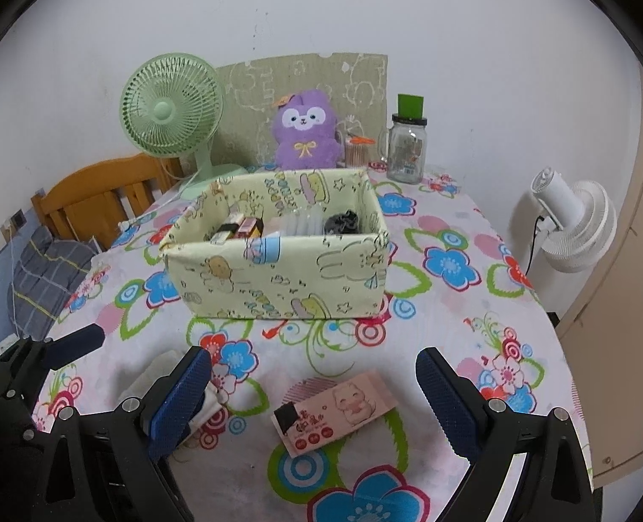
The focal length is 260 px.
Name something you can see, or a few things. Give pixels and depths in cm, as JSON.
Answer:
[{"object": "pink tissue pack", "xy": [336, 410], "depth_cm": 17.3}]

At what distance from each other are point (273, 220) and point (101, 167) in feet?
2.51

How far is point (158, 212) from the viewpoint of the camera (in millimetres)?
479

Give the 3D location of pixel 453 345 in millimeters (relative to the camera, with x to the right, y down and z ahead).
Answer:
(128, 79, 219)

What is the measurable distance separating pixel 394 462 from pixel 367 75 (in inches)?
26.40

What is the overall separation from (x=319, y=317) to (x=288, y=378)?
0.214 feet

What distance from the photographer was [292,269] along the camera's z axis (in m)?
0.20

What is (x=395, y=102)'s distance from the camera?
1.705ft

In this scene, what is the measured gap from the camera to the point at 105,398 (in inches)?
6.76

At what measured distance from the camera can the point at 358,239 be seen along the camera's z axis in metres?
0.19

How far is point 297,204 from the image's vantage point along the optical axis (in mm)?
326

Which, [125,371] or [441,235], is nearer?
[125,371]

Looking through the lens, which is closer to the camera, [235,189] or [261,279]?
[261,279]

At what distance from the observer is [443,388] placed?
8.2cm

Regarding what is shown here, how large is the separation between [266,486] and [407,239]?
1.096 feet

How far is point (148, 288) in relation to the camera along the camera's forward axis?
0.30 metres

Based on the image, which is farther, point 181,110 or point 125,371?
point 181,110

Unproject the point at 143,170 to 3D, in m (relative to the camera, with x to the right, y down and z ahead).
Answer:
(-0.516, -0.274, 0.605)
